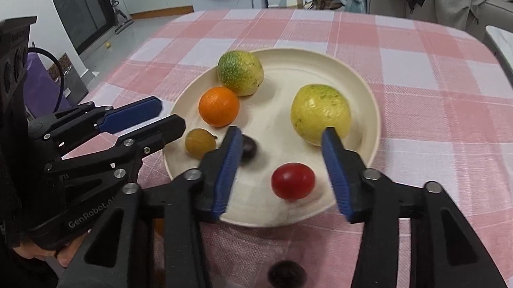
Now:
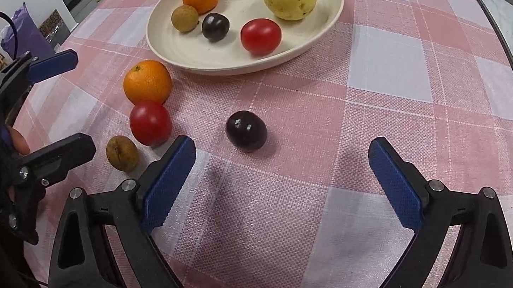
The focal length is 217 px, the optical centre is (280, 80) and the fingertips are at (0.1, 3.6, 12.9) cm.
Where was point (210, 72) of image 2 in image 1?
[244, 225]
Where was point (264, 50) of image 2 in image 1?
[299, 197]
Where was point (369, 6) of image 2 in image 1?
[400, 107]
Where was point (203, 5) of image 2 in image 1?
[222, 120]
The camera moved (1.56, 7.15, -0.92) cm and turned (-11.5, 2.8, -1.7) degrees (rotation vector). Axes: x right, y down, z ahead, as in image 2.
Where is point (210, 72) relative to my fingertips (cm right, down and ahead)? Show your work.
Same point in image 1: (244, 225)
Lens distortion: too large to triangulate
Depth ≈ 13.6 cm
Right of the camera = (x − centre x) × depth ÷ focal length = (210 − 280) × 13.6 ÷ 217 = -4.4 cm
Down from the camera = (y − centre y) × depth ÷ focal length = (72 − 80) × 13.6 ÷ 217 = -0.5 cm
From the fingertips = (right, down, depth) − fingertips = (-4.4, -0.5, 13.6) − (0.1, 3.6, 12.9) = (-4.5, -4.1, 0.7) cm
If I closed now, would that point be between the fingertips? no
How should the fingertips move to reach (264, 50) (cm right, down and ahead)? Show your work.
Same point in image 1: (299, 197)
Lens distortion: too large to triangulate
Depth ≈ 15.3 cm
Right of the camera = (x − centre x) × depth ÷ focal length = (264 − 280) × 15.3 ÷ 217 = -1.1 cm
Down from the camera = (y − centre y) × depth ÷ focal length = (50 − 80) × 15.3 ÷ 217 = -2.1 cm
From the fingertips = (right, down, depth) − fingertips = (-1.1, -2.1, 15.3) − (0.1, 3.6, 12.9) = (-1.2, -5.7, 2.4) cm
If I closed now, would that point be between the fingertips? no
